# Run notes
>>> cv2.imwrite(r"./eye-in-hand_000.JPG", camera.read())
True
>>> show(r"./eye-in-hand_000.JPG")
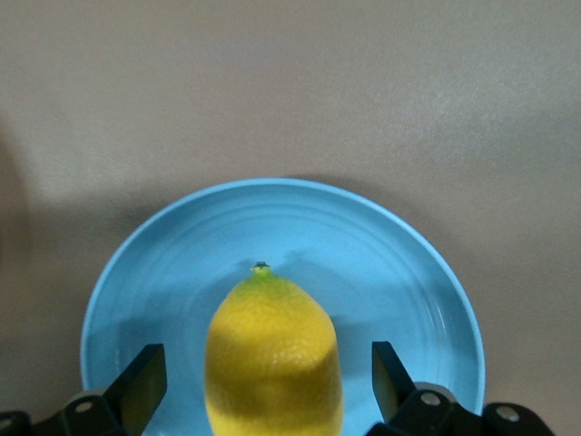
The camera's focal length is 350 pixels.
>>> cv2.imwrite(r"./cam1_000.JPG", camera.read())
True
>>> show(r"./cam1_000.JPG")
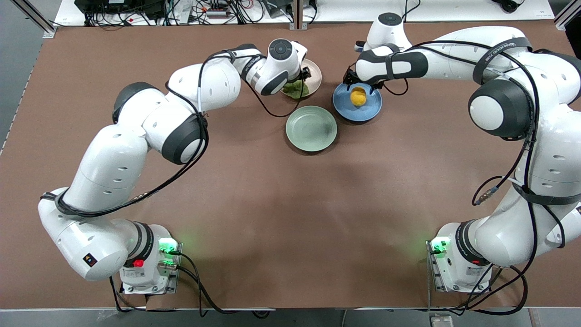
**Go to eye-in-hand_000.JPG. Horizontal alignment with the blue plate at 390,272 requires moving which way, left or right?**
right

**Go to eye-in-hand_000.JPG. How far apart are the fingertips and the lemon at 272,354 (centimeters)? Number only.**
3.2

